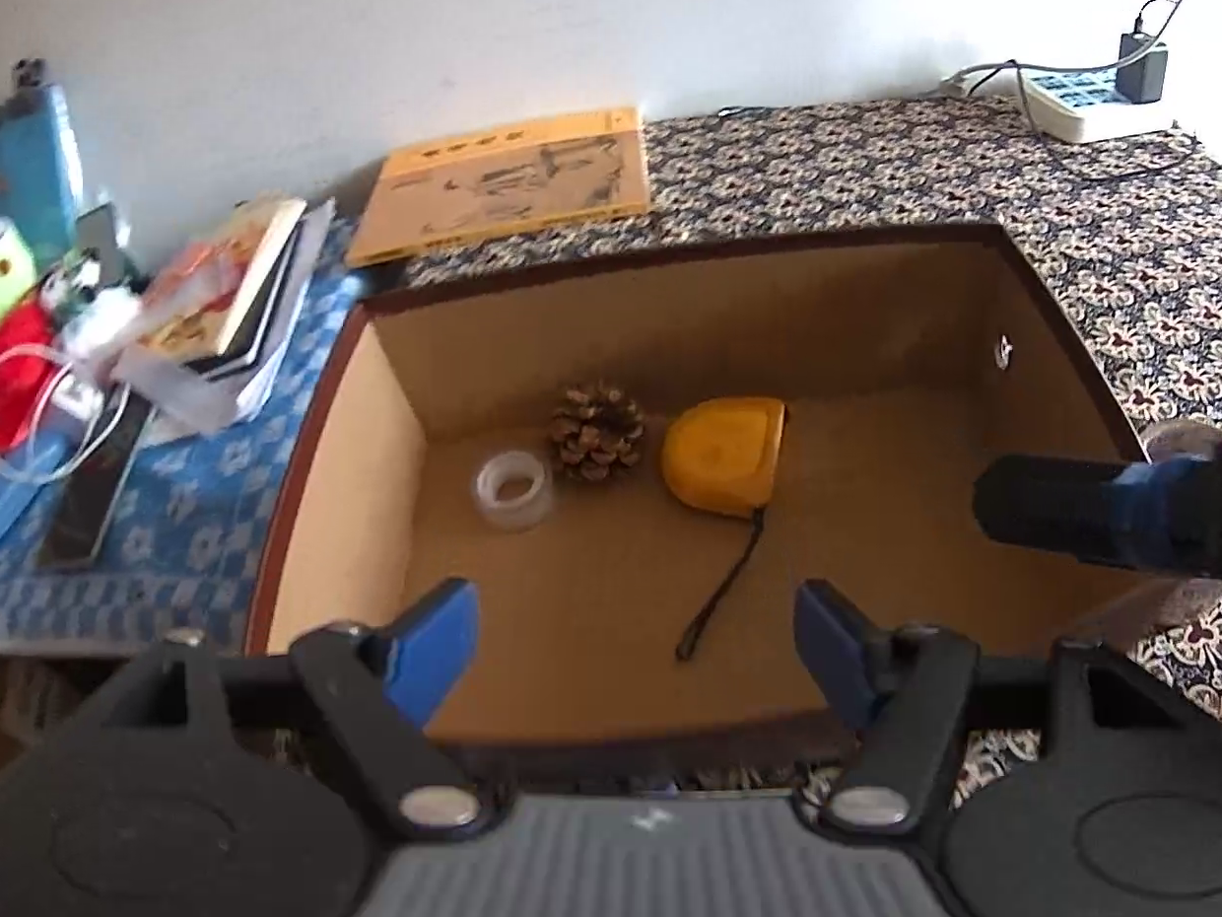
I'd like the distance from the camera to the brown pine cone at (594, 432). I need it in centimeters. Measured from the camera, the brown pine cone at (594, 432) is 35.0 cm away.
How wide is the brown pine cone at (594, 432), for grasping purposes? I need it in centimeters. The brown pine cone at (594, 432) is approximately 4.7 cm in width.
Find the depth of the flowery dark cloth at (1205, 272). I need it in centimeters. Measured from the camera, the flowery dark cloth at (1205, 272) is 42.1 cm away.
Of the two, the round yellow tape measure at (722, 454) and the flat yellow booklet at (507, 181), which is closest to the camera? Depth-wise, of the round yellow tape measure at (722, 454) and the flat yellow booklet at (507, 181), the nearer is the round yellow tape measure.
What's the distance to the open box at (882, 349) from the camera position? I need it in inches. Looking through the camera, the open box at (882, 349) is about 14.4 in away.
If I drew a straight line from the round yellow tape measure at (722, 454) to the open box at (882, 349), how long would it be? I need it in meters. Going straight from the round yellow tape measure at (722, 454) to the open box at (882, 349) covers 0.102 m.
